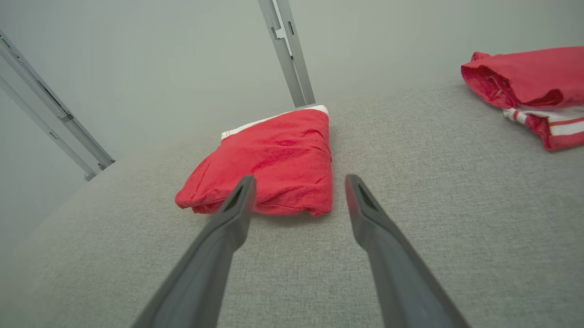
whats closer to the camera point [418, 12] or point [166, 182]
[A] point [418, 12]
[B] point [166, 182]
B
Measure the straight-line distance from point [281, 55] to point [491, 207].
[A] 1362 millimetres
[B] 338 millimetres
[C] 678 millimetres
C
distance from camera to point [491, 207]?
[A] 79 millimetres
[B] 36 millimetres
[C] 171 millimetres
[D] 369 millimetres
C
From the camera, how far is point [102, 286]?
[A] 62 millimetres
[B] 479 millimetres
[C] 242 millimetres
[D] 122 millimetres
C
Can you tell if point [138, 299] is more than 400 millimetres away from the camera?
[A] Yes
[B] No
B
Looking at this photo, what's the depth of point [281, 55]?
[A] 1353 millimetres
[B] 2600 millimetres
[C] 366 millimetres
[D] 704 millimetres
D
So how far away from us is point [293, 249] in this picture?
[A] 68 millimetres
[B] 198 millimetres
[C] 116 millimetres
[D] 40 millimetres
B
